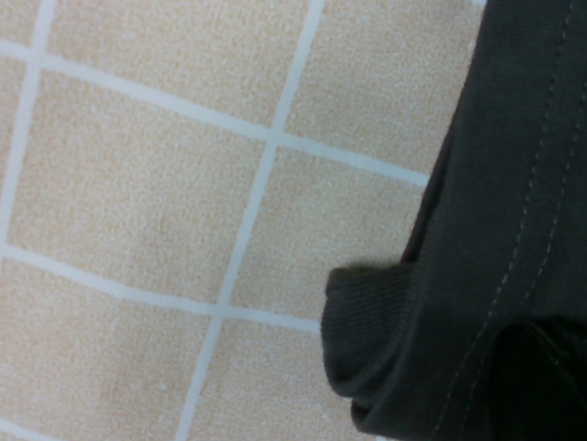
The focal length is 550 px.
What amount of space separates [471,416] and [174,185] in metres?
0.078

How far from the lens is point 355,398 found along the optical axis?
12.0 cm

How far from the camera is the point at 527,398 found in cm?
8.9

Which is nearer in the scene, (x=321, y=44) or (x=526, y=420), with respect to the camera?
(x=526, y=420)

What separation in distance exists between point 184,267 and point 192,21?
50mm

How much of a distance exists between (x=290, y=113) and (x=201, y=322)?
0.050 metres

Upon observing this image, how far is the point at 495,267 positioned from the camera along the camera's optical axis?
10.6 cm

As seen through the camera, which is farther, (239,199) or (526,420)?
(239,199)

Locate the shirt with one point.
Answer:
[574,184]

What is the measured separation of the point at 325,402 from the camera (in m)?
0.130

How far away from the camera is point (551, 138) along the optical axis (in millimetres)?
104

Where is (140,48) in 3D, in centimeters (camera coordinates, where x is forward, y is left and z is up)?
(11.0, 3.0, 3.3)

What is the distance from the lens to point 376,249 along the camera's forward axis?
12.2cm

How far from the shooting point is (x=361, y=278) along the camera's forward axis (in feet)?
0.384

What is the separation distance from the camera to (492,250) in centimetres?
10.6

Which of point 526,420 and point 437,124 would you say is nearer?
point 526,420

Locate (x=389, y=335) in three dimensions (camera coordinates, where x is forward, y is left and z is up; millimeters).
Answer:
(116, -20, -24)

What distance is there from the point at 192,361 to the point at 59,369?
1.12 inches
